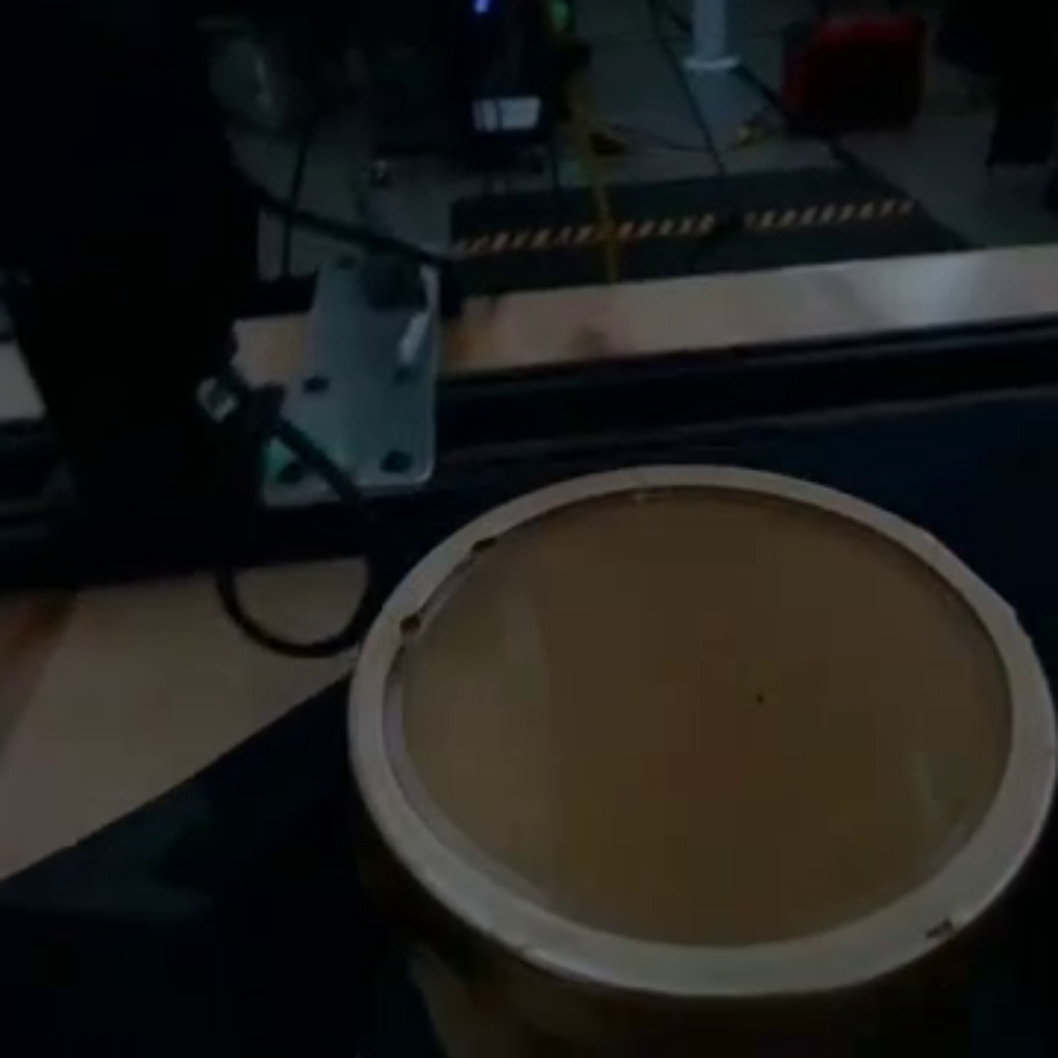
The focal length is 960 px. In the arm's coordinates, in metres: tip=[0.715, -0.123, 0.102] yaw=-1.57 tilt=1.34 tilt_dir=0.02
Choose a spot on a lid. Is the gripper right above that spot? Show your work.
Lid: pixel (706, 721)
Going straight down, the gripper lands at: (695, 696)
Error right in the image ≈ 0.001 m
Error up in the image ≈ -0.014 m
Image right, in the arm's axes = (cos(yaw), sin(yaw)) = (cos(-1.57), sin(-1.57)) = (0.001, -1.000)
Image up, in the arm's axes = (-sin(yaw), cos(yaw)) = (1.000, 0.001)
Move = error right × image right + error up × image up = 0.001 × (0.001, -1.000) + (-0.014) × (1.000, 0.001) = (-0.014, -0.001) m
New position = tip + move = (0.715, -0.123) + (-0.014, -0.001) = (0.701, -0.124) m
Distance to move = √((-0.014)² + (-0.001)²) = 0.014 m
Lined up (within 0.02 m)? 0.014 < 0.02, so yes
